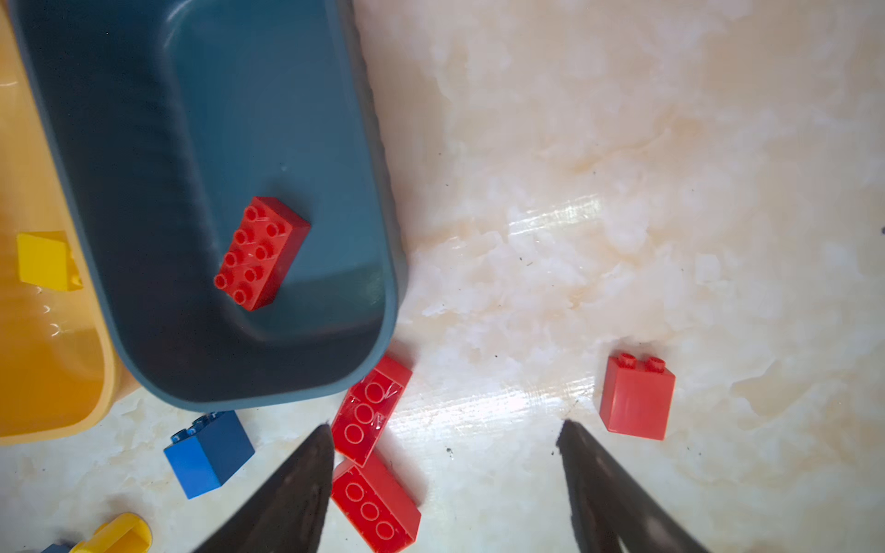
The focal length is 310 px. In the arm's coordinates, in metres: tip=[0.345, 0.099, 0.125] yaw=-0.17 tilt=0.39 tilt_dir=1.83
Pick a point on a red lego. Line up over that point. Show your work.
Red lego: at (262, 251)
Where the gripper would land: (472, 325)
Gap right in the picture: about -0.130 m
Gap up in the picture: about 0.047 m
Picture right, in the arm's axes = (cos(yaw), sin(yaw)) = (cos(-0.17), sin(-0.17)) = (0.986, -0.169)
Picture up, in the arm's axes = (-sin(yaw), cos(yaw)) = (0.169, 0.986)
Move = gap right * picture right + gap up * picture up = -0.130 * (0.986, -0.169) + 0.047 * (0.169, 0.986) = (-0.120, 0.068) m
Target = tip + move = (0.345, 0.099) + (-0.120, 0.068) = (0.225, 0.167) m
Length of the move = sqrt((-0.120)^2 + 0.068^2) = 0.138 m
Lined up already (within 0.02 m)? 0.138 >= 0.02, so no
